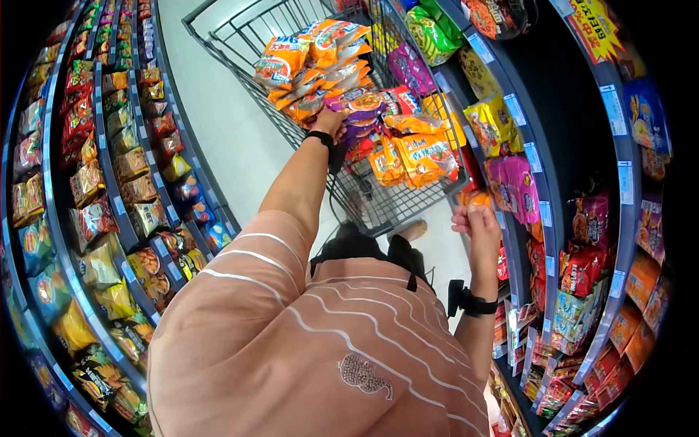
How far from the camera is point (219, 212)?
48.33 inches

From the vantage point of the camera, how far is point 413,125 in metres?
0.518

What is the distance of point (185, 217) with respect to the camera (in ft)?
3.565

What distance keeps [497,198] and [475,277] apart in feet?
1.581

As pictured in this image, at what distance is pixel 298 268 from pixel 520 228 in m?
0.958

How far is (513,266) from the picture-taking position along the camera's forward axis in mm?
758

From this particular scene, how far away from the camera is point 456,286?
1.189 ft

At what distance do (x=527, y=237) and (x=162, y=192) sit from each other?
173.3cm

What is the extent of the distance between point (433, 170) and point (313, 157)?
1.092 feet

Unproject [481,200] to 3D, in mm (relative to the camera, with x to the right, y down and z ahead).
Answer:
(580, -61, 761)

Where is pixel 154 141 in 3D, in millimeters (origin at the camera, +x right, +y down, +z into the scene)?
(-1087, -445, 950)

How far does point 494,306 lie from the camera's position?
0.297 m

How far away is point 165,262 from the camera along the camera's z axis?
74.1 cm

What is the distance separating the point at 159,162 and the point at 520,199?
168.2 cm

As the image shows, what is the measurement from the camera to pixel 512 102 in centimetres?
36.5

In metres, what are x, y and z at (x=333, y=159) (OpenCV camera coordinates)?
(-0.006, -0.120, 0.467)

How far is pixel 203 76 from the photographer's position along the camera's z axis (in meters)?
1.023

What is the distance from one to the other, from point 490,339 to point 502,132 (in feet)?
1.880
